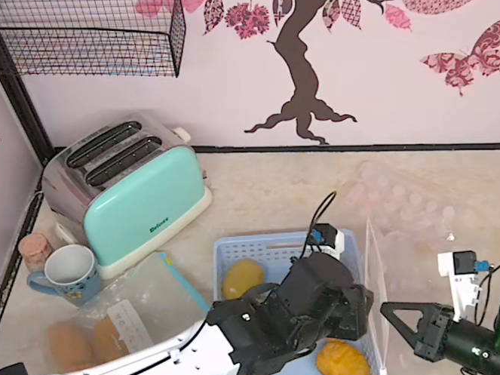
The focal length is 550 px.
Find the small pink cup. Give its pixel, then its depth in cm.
(35, 248), 93.2 cm
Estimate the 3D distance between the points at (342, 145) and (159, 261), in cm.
50.4
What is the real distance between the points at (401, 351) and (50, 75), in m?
0.870
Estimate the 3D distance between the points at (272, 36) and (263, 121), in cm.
21.3
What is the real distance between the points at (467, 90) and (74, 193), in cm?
83.2
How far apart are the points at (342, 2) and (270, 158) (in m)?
0.374
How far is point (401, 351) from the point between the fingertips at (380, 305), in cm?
6.6
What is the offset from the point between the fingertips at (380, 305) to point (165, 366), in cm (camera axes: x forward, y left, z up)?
-26.5, 24.3, -0.4
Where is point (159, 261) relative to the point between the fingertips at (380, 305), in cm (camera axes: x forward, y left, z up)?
23.1, 36.2, 3.6
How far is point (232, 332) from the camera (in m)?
0.557
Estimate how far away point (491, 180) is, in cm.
118.1
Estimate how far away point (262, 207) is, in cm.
113.7
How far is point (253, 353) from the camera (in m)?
0.544
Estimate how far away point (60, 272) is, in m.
0.950
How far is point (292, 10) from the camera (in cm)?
103.0
